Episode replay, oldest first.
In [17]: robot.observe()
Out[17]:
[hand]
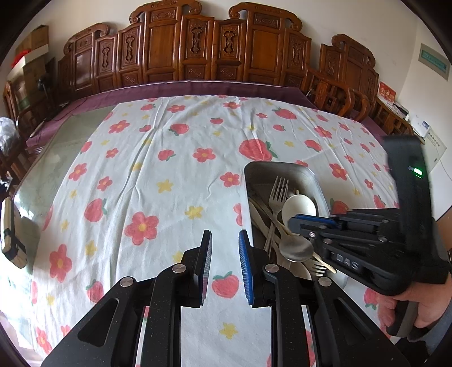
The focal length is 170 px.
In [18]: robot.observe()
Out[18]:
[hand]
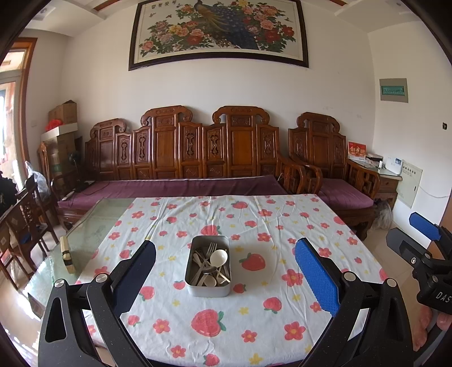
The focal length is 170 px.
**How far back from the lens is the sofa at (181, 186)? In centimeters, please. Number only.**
137.3

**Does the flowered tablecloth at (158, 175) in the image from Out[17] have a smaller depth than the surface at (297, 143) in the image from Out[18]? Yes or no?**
yes

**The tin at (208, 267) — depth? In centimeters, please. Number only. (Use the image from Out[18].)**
47.8

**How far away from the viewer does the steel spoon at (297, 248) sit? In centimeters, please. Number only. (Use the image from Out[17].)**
19.5

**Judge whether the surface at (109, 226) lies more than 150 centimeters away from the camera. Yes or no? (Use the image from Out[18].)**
no

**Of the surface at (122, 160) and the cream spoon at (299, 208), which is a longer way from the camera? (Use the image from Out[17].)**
surface at (122, 160)

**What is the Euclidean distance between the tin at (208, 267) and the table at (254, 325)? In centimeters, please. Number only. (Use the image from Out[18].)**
21.8

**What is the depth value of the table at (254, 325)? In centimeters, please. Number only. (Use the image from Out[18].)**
32.6

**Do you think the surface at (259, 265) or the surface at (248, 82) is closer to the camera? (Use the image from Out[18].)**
surface at (259, 265)

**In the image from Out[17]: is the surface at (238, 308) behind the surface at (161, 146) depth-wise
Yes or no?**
no

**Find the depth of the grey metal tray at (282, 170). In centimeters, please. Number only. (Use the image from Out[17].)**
27.9

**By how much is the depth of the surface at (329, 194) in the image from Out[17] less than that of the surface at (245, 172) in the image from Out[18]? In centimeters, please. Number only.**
126.2

